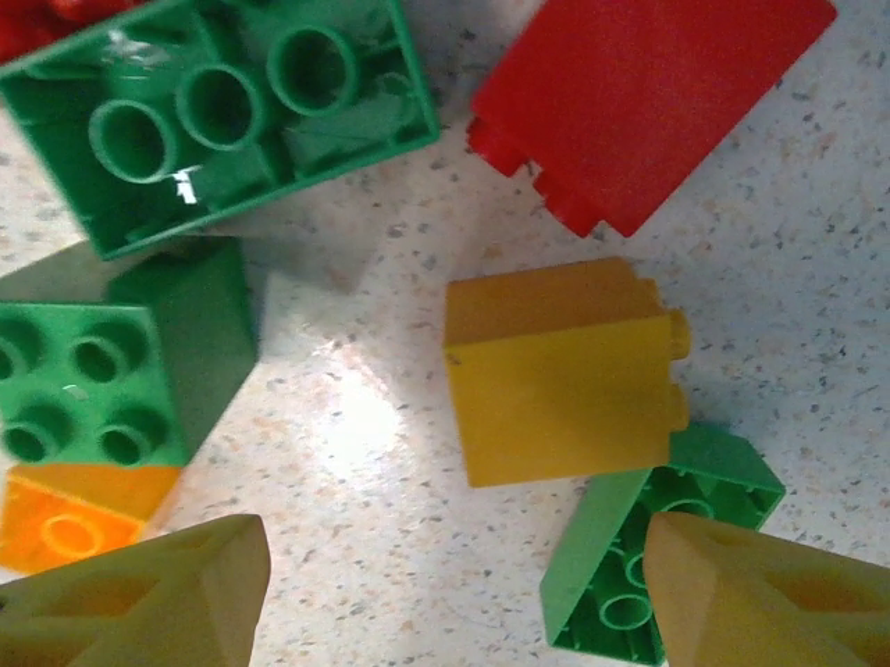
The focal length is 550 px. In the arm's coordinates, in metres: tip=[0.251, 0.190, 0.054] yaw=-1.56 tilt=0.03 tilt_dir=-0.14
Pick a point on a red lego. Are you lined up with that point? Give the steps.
Red lego: pixel (613, 93)
Where the gripper would land: (452, 403)
Gap right in the picture ~ 0.023 m
Gap up in the picture ~ 0.070 m
Picture right, in the arm's axes = (cos(yaw), sin(yaw)) = (cos(-1.56), sin(-1.56)) = (0.011, -1.000)
Picture up, in the arm's axes = (-sin(yaw), cos(yaw)) = (1.000, 0.011)
Move = gap right * picture right + gap up * picture up = 0.023 * (0.011, -1.000) + 0.070 * (1.000, 0.011) = (0.070, -0.022) m
Goal = tip + move = (0.251, 0.190) + (0.070, -0.022) = (0.321, 0.168) m
Length of the move = sqrt(0.070**2 + (-0.022)**2) = 0.073 m
Lined up (within 0.02 m)? 0.073 >= 0.02, so no
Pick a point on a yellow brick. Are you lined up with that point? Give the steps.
Yellow brick: pixel (561, 353)
Where the gripper would land: (452, 403)
Gap right in the picture ~ 0.018 m
Gap up in the picture ~ 0.030 m
Picture right, in the arm's axes = (cos(yaw), sin(yaw)) = (cos(-1.56), sin(-1.56)) = (0.011, -1.000)
Picture up, in the arm's axes = (-sin(yaw), cos(yaw)) = (1.000, 0.011)
Move = gap right * picture right + gap up * picture up = 0.018 * (0.011, -1.000) + 0.030 * (1.000, 0.011) = (0.030, -0.018) m
Goal = tip + move = (0.251, 0.190) + (0.030, -0.018) = (0.281, 0.172) m
Length of the move = sqrt(0.030**2 + (-0.018)**2) = 0.035 m
Lined up (within 0.02 m)? 0.035 >= 0.02, so no
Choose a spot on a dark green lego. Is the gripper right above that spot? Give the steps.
Dark green lego: pixel (128, 353)
Where the gripper would land: (452, 403)
Gap right in the picture ~ -0.051 m
Gap up in the picture ~ 0.035 m
Picture right, in the arm's axes = (cos(yaw), sin(yaw)) = (cos(-1.56), sin(-1.56)) = (0.011, -1.000)
Picture up, in the arm's axes = (-sin(yaw), cos(yaw)) = (1.000, 0.011)
Move = gap right * picture right + gap up * picture up = -0.051 * (0.011, -1.000) + 0.035 * (1.000, 0.011) = (0.034, 0.051) m
Goal = tip + move = (0.251, 0.190) + (0.034, 0.051) = (0.285, 0.241) m
Length of the move = sqrt(0.034**2 + 0.051**2) = 0.061 m
Lined up (within 0.02 m)? 0.061 >= 0.02, so no
